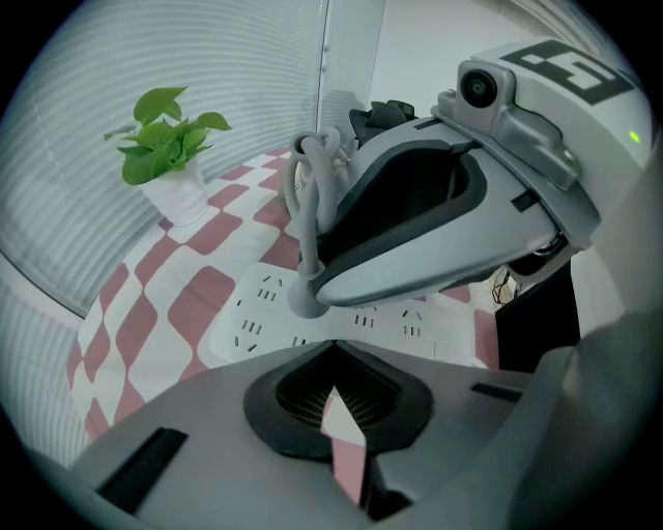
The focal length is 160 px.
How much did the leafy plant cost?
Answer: The photo doesn't show what the plant cost, so I can't tell.
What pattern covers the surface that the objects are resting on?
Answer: The surface has a wavy checkered pattern in white and dusty red.
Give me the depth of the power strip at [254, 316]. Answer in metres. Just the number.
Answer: 0.115
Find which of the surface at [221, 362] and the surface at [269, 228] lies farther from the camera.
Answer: surface at [269, 228]
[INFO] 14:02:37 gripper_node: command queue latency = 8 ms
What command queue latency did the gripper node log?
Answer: The gripper node logged a command queue latency of 8 ms.
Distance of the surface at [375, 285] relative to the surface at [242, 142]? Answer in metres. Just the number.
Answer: 0.578
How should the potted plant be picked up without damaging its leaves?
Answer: Gently, by the pot
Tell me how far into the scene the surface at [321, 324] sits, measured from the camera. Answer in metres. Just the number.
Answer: 0.117
